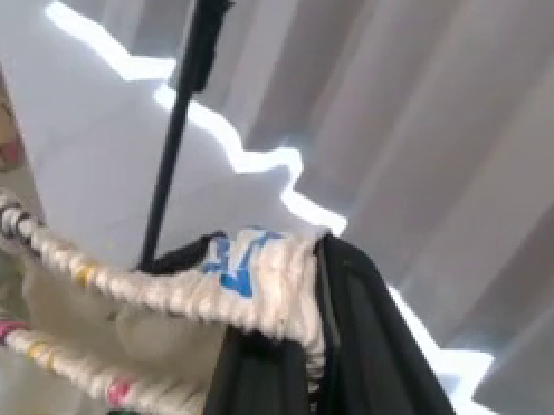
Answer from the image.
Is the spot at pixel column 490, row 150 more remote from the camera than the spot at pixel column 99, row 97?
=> nope
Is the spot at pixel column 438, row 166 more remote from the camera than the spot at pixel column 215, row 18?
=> yep
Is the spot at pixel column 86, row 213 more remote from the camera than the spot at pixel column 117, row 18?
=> nope
